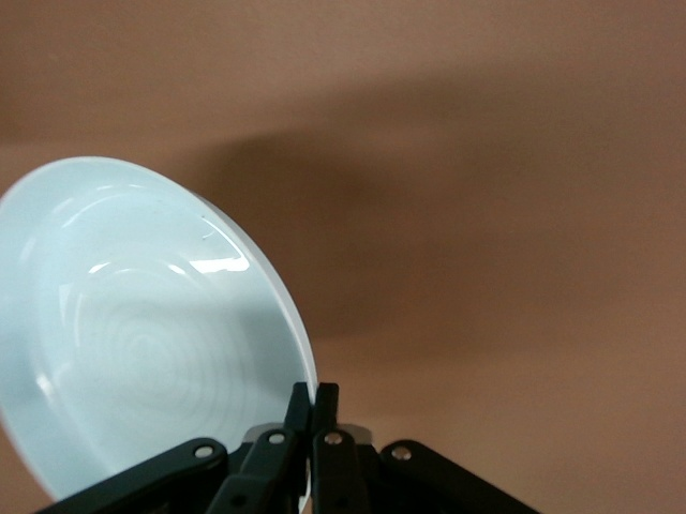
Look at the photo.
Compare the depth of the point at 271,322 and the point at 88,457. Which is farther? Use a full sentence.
Of the point at 271,322 and the point at 88,457, the camera is farther from the point at 88,457.
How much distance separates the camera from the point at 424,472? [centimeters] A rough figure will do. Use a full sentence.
Looking through the camera, the point at 424,472 is about 10 cm away.
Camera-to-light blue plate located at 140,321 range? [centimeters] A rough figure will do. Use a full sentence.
The camera is separated from the light blue plate located at 140,321 by 19 cm.
